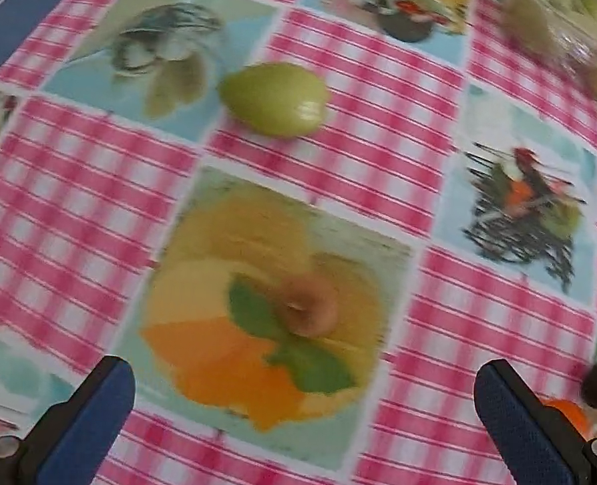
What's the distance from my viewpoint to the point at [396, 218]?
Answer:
Close to 0.203 m.
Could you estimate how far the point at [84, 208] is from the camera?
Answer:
0.186 m from the camera.
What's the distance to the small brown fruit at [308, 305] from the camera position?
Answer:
About 0.162 m.
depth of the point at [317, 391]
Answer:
The depth is 0.172 m.
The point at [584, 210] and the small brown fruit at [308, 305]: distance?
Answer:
Close to 0.197 m.
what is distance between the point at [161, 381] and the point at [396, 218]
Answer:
Best guess: 0.136 m.
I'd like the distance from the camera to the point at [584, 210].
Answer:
Estimated at 0.220 m.
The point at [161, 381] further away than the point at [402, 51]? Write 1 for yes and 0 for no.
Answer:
0
